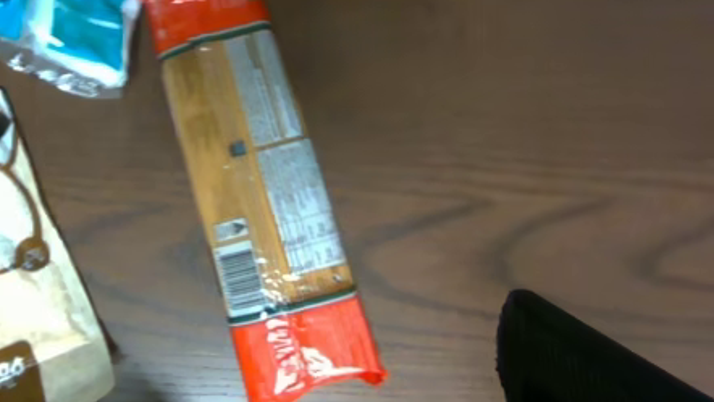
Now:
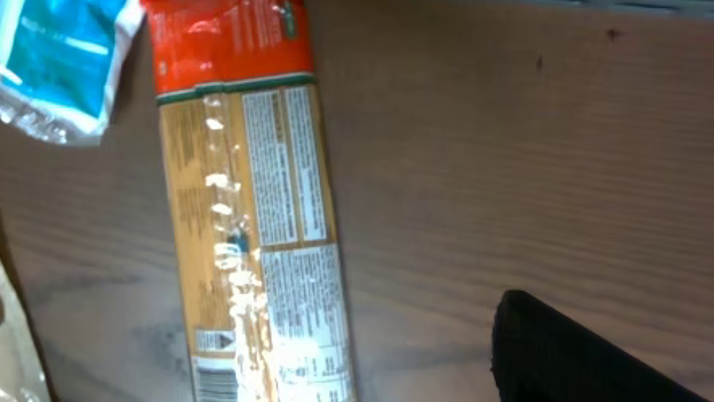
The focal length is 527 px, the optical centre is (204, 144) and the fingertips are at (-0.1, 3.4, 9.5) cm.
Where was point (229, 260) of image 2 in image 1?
[232, 162]
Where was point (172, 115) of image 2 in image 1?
[173, 65]
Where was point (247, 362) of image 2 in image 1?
[259, 239]
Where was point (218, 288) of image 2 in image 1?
[227, 185]
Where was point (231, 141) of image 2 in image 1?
[220, 75]
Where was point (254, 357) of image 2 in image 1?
[263, 234]
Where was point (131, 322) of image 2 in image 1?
[159, 245]
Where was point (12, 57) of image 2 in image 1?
[53, 27]
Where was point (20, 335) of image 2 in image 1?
[65, 270]
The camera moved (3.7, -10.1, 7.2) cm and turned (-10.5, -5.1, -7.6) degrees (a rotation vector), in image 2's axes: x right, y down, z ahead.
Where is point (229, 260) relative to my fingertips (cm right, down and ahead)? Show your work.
Same point in image 1: (232, 162)
Lens distortion: small
With the camera's turn undone = (232, 162) rotated by (10.5, 5.1, 7.6) degrees = (284, 72)
Disparity in y = 72 - 260 = -188 px
Pixels from centre = 72 - 144 = -72 px
Depth = (focal length × move down - pixels from centre × move ahead) / disparity = (527 × (-10.1) - (-72) × 7.2) / (-188) = (-5322.7 - (-518.4)) / (-188) = -4804.3 / (-188) = 25.6 cm
Right of the camera = (x - centre x) × depth / focal length = (229 - 204) × 25.6 / 527 = 1.2 cm
Down from the camera = (y - centre y) × depth / focal length = (260 - 144) × 25.6 / 527 = 5.6 cm
Offset = (right, down, depth) - fingertips = (1.2, 5.6, 25.6) - (-0.1, 3.4, 9.5) = (1.3, 2.2, 16.1) cm
Between the fingers? no
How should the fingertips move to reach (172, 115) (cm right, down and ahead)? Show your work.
Same point in image 1: (173, 65)
Lens distortion: small
With the camera's turn undone = (173, 65) rotated by (10.5, 5.1, 7.6) degrees = (237, -38)
Disparity in y = -38 - 115 = -153 px
Pixels from centre = -38 - 144 = -182 px
Depth = (focal length × move down - pixels from centre × move ahead) / disparity = (527 × (-10.1) - (-182) × 7.2) / (-153) = (-5322.7 - (-1310.4)) / (-153) = -4012.3 / (-153) = 26.2 cm
Right of the camera = (x - centre x) × depth / focal length = (172 - 204) × 26.2 / 527 = -1.6 cm
Down from the camera = (y - centre y) × depth / focal length = (115 - 144) × 26.2 / 527 = -1.4 cm
Offset = (right, down, depth) - fingertips = (-1.6, -1.4, 26.2) - (-0.1, 3.4, 9.5) = (-1.5, -4.8, 16.7) cm
Between the fingers? no
